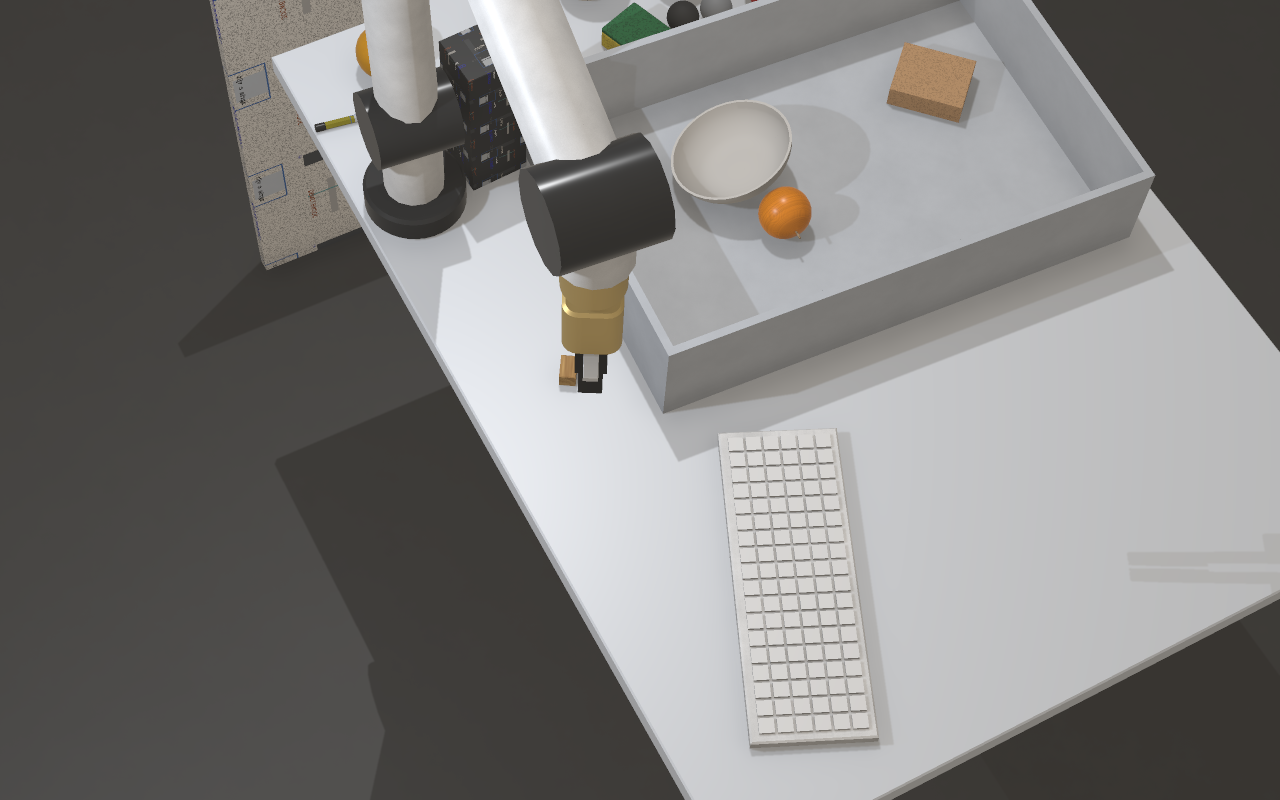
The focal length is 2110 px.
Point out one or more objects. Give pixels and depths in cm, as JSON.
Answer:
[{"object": "bowl", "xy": [732, 151], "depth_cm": 247.9}, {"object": "box", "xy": [481, 111], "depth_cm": 233.5}]

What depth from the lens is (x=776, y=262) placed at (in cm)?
241.4

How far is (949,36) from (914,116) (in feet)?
0.446

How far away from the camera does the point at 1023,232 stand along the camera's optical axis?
2328mm

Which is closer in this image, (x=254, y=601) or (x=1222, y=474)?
(x=1222, y=474)

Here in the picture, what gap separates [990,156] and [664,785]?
0.948 m

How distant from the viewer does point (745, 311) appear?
7.803ft

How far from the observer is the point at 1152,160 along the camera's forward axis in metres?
3.398

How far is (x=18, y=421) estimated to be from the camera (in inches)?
120.78

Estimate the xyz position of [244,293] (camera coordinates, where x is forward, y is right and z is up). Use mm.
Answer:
(3196, -599, 161)

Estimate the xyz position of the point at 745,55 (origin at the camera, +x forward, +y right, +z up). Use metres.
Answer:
(2.523, 0.126, 0.412)

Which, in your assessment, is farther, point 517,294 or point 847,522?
point 517,294

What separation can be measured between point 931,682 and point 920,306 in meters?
0.445

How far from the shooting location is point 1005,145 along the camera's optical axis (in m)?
2.514

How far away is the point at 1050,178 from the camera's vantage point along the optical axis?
98.10 inches

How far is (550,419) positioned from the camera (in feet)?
7.546

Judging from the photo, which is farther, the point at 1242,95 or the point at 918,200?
the point at 1242,95

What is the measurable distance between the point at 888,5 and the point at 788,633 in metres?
0.838
